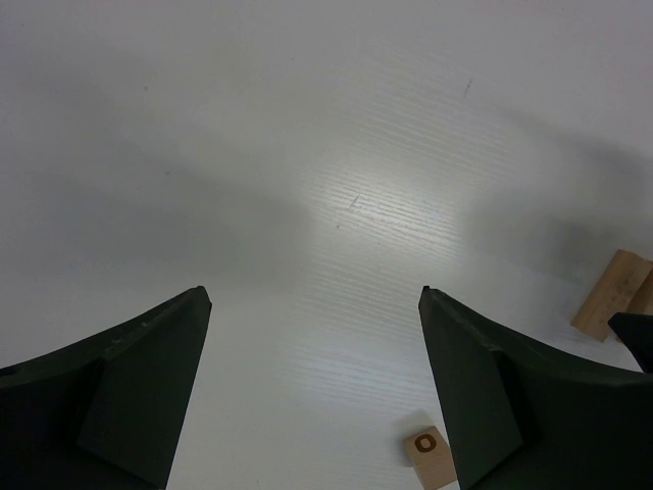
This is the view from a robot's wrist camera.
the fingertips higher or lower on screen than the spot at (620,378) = higher
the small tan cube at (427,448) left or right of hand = right
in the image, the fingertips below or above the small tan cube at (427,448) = above
